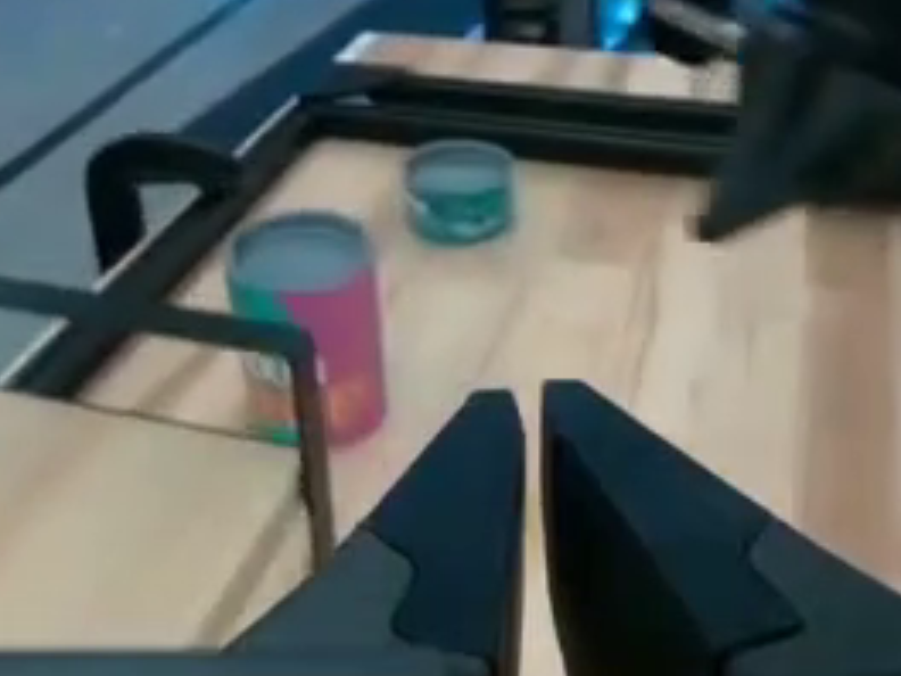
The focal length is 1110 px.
The width across the teal-labelled can @ (459, 182) works out to 5.9 centimetres.
Of the small can @ (298, 257) and the teal-labelled can @ (459, 182), the camera is farther from the teal-labelled can.
As the crow flies, the teal-labelled can @ (459, 182) to the small can @ (298, 257) is 17.9 centimetres.
